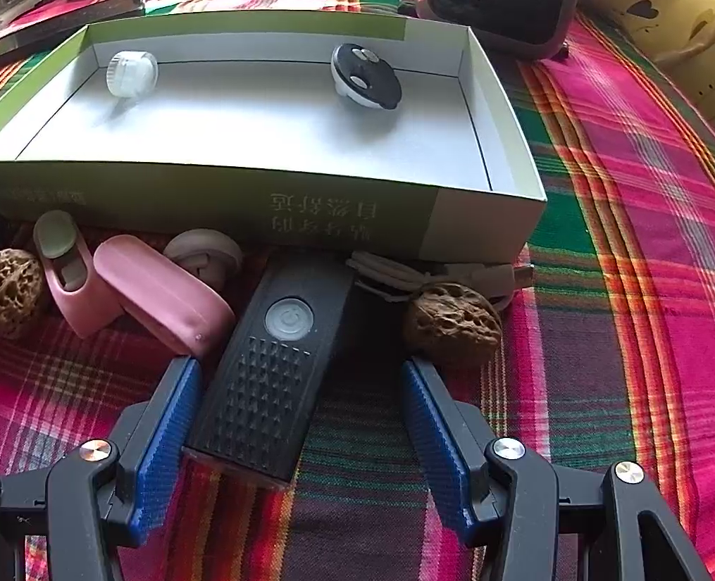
I need to know: is the black remote at column 275, row 363 over 6in from the camera? Yes or no?
No

What's the distance to the surface at column 527, row 175 from the camera position? Use inches. Just the number.
5.4

the depth at the surface at column 538, row 193? Use inches. Just the number.
5.1

Where along the depth axis is the surface at column 458, row 269, counting from the camera? Use inches. Just the number.
5.8

How far off is the surface at column 41, row 175 from whoever took this picture? Use inches. Just the number.
4.9

If you measured straight from the black remote at column 275, row 363 to the surface at column 458, row 269 with a ruler, what would you get? Use inches. Just the number.
2.9

How far from the camera would you say the surface at column 618, row 110 is? Use inches. Just the number.
9.9

Quick one: depth of the surface at column 558, row 127? Use inches. Just the number.
8.9

